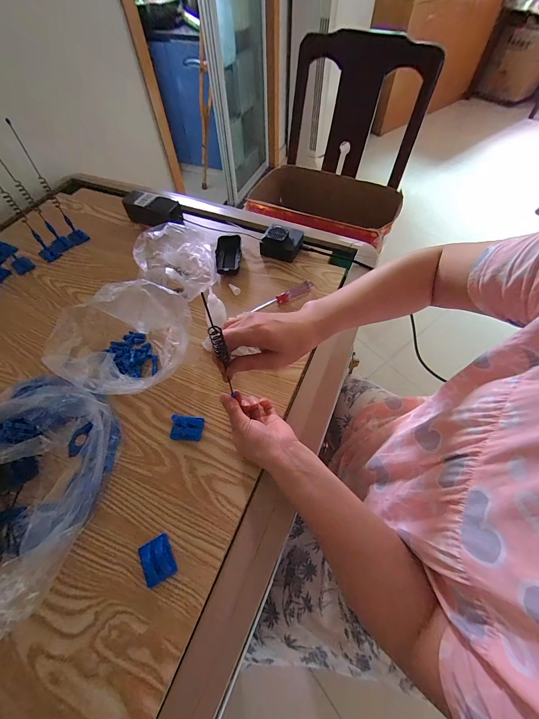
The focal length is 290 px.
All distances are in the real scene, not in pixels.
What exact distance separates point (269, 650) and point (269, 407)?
0.380 m

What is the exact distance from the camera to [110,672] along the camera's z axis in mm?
293

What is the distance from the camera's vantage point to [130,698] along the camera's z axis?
0.282 metres

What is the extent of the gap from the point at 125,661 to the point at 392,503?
13.34 inches

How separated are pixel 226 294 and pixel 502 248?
0.423 m

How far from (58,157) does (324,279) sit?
4.211 feet

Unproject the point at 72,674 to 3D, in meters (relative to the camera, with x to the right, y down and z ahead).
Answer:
(-0.202, 0.323, 0.293)

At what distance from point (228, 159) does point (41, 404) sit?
7.671 ft

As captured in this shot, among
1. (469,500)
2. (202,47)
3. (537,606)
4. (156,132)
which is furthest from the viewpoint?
(202,47)

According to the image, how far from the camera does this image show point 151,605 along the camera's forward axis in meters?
0.319

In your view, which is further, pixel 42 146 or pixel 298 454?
pixel 42 146

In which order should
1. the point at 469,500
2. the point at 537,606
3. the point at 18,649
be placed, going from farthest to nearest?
the point at 18,649 → the point at 469,500 → the point at 537,606

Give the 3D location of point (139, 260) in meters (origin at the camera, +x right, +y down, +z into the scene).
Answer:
(-0.259, -0.197, 0.570)

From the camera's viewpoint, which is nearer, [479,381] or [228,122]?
[479,381]

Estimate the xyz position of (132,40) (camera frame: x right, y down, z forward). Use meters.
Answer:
(-0.486, -1.132, 1.016)

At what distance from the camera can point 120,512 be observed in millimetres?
368

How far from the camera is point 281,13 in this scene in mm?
1691

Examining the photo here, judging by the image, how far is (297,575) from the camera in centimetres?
46.2

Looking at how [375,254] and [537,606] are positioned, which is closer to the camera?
[537,606]

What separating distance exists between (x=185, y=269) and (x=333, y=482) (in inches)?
19.50

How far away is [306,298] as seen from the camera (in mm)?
563

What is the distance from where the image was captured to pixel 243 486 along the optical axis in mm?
384

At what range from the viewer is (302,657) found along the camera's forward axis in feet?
1.400
